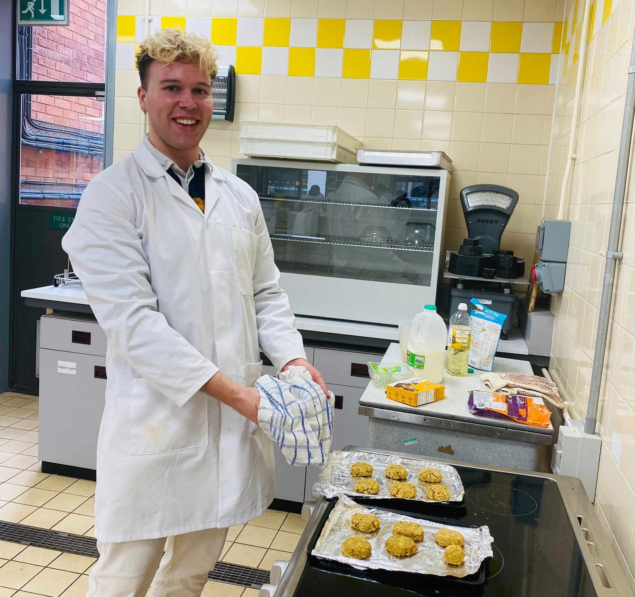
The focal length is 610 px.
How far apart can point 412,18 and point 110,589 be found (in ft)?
10.2

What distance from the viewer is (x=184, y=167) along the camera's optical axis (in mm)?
1760

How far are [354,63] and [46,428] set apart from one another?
2.65m

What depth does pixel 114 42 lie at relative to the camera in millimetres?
3748

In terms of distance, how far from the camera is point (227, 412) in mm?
1644

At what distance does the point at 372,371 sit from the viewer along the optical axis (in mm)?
2117

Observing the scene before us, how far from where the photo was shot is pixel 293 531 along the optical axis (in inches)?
114

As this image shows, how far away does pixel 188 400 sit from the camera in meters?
1.56

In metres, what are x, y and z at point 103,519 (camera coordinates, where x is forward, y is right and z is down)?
(1.57, -0.55, 0.57)

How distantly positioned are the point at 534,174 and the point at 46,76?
11.3 ft

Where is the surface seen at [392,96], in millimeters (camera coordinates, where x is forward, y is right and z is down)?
(3447, 423, -1141)

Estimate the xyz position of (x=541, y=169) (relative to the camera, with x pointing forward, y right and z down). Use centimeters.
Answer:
(330, 122, -70)

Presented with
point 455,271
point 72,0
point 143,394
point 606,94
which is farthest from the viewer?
point 72,0

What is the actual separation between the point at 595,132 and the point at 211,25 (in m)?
2.47

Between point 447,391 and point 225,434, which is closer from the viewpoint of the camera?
point 225,434

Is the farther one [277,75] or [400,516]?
[277,75]

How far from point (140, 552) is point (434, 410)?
0.91 metres

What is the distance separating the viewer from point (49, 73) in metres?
4.39

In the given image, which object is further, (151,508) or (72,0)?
(72,0)

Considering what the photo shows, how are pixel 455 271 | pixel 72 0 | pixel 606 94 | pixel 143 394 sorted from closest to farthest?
pixel 143 394, pixel 606 94, pixel 455 271, pixel 72 0

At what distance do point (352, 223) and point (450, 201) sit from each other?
25.2 inches

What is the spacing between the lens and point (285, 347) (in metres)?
1.79

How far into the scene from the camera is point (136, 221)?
1.59 m
